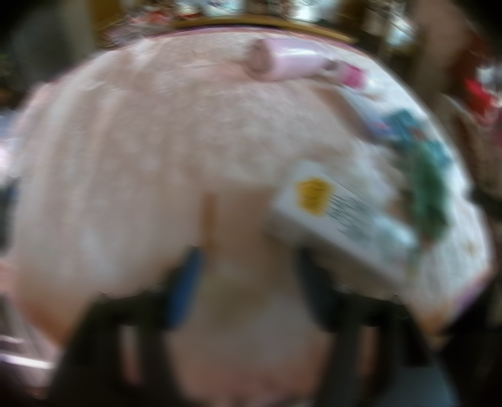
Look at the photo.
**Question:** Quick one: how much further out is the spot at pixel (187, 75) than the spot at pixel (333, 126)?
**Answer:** 4.2cm

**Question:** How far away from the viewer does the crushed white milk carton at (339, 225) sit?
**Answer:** 10.4cm

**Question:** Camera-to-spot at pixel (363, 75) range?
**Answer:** 22.5cm

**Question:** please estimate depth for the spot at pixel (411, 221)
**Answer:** 14.9cm

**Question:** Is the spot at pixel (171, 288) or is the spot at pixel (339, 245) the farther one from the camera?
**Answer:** the spot at pixel (339, 245)

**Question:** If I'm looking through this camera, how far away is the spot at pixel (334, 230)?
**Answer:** 10.4cm

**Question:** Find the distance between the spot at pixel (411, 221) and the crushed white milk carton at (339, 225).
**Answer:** 12.6cm

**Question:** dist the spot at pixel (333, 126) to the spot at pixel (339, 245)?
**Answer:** 16.4cm

